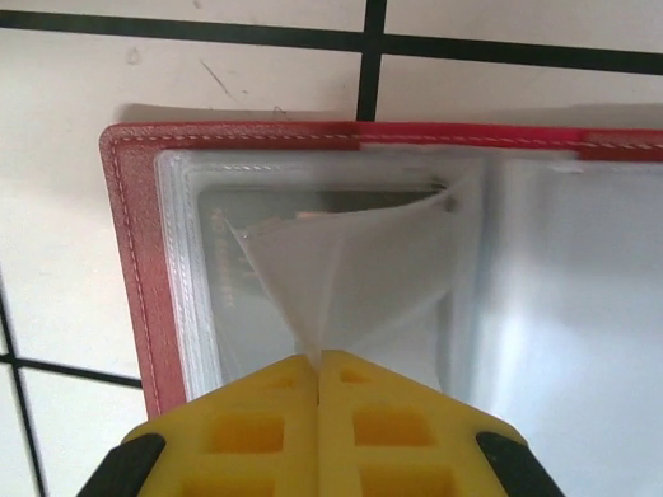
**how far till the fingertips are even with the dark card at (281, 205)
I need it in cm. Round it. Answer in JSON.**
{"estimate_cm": 3}

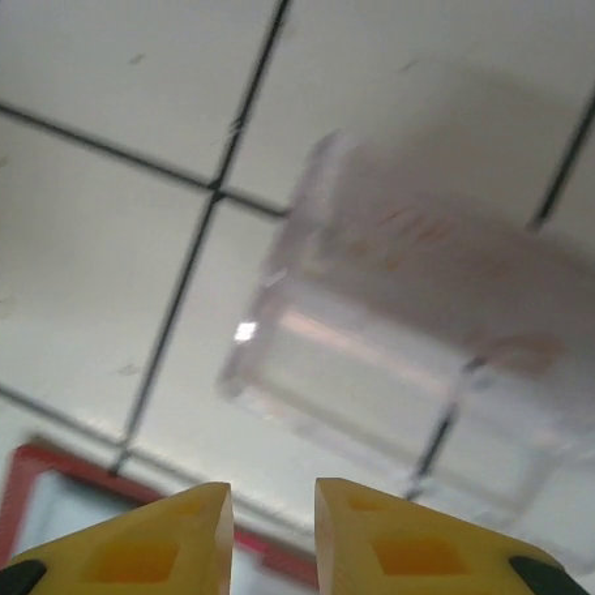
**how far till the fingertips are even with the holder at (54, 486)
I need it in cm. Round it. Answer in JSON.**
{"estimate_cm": 8}

